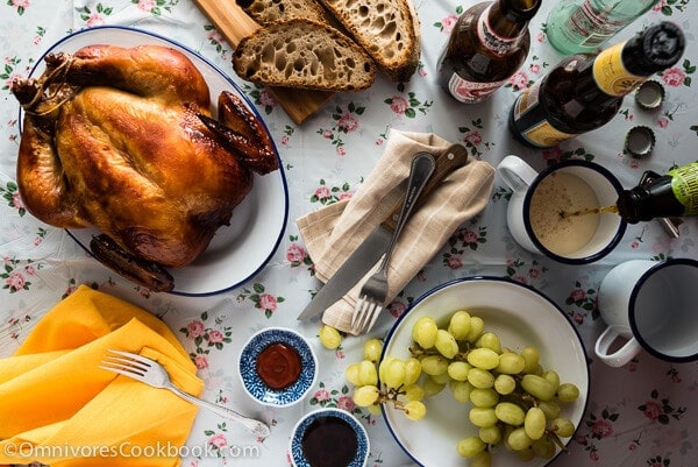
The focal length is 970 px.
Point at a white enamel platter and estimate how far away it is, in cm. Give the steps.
Pixel: (246, 219)
Endpoints: (120, 28), (255, 273)
Apparent size = √((255 − 120)² + (273 − 28)²) = 280 px
Real size ≈ 27.5 cm
Distance = focal length × real size / apparent size = 970 × 27.5 / 280 = 95.3 cm
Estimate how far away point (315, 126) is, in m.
0.979
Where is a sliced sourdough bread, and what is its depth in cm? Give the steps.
Pixel: (304, 57)
Endpoints: (235, 49), (375, 65)
Apparent size = √((375 − 235)² + (65 − 49)²) = 141 px
Real size ≈ 13.7 cm
Distance = focal length × real size / apparent size = 970 × 13.7 / 141 = 94.2 cm
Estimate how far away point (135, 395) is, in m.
0.947
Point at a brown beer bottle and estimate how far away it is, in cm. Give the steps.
Pixel: (592, 87)
Endpoints: (513, 134), (681, 32)
Apparent size = √((681 − 513)² + (134 − 32)²) = 197 px
Real size ≈ 17.3 cm
Distance = focal length × real size / apparent size = 970 × 17.3 / 197 = 85.2 cm
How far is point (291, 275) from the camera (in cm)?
98.1
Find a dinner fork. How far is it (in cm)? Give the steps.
Pixel: (379, 278)
Endpoints: (358, 332), (426, 153)
Apparent size = √((426 − 358)² + (332 − 153)²) = 191 px
Real size ≈ 18.6 cm
Distance = focal length × real size / apparent size = 970 × 18.6 / 191 = 94.5 cm
